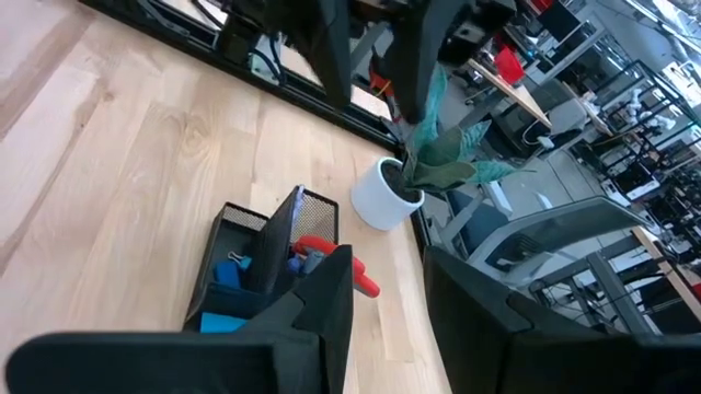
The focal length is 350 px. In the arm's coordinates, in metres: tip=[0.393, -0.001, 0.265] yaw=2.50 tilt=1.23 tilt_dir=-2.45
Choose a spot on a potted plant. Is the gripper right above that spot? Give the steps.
Potted plant: at (386, 197)
Going straight down, the gripper lands: below the image
Offset right in the image ≈ 0.183 m
Offset up in the image ≈ 0.305 m
Image right, in the arm's axes = (cos(yaw), sin(yaw)) = (cos(2.50), sin(2.50)) = (-0.801, 0.598)
Image up, in the arm's axes = (-sin(yaw), cos(yaw)) = (-0.598, -0.801)
Move = offset right * image right + offset up * image up = 0.183 * (-0.801, 0.598) + 0.305 * (-0.598, -0.801) = (-0.329, -0.135) m
Goal = tip + move = (0.393, -0.001) + (-0.329, -0.135) = (0.064, -0.136) m
Length of the move = sqrt((-0.329)^2 + (-0.135)^2) = 0.356 m
Lined up (within 0.02 m)? 0.356 >= 0.02, so no
